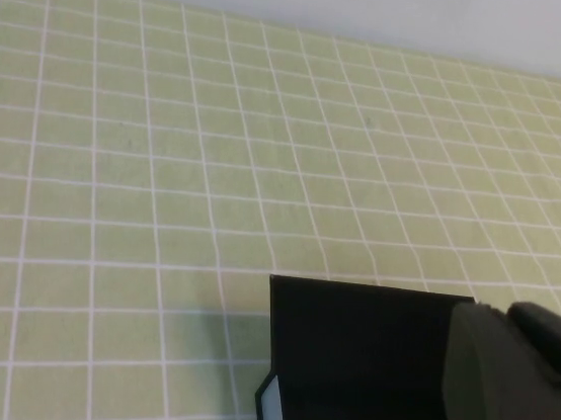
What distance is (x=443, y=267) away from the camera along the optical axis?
56.6 centimetres

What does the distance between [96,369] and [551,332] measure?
361 millimetres

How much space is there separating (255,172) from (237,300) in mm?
148

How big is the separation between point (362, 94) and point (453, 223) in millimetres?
200

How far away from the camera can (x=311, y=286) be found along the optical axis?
0.424m

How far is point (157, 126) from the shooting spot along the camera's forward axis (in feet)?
1.894

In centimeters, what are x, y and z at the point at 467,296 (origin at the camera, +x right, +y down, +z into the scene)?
(16.5, 7.6, 54.5)

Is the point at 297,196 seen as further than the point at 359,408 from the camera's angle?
Yes

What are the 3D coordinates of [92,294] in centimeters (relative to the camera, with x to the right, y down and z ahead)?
(-13.6, 6.1, 43.9)

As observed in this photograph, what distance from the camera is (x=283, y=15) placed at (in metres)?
0.755

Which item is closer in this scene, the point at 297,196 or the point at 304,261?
the point at 304,261

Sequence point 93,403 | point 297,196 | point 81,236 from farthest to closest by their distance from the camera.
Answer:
point 297,196
point 81,236
point 93,403

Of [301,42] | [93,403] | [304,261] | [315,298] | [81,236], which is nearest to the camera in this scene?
[93,403]

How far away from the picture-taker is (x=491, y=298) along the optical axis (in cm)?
55.2

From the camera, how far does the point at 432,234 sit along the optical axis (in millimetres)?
593

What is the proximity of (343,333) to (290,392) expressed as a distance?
5.4 centimetres

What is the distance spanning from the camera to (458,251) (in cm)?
58.2

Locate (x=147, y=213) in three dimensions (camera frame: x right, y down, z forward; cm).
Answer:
(-11.0, 0.3, 50.4)

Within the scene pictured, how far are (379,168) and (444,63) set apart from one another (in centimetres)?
26.5

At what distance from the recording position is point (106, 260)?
461 millimetres

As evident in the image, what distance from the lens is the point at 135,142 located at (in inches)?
21.80

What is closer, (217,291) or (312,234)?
(217,291)

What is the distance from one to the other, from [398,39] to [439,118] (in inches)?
5.79
